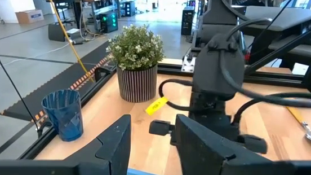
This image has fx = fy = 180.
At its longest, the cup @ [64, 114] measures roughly 0.131 m.
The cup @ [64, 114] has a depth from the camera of 0.424 m.
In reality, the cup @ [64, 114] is 0.076 m wide.
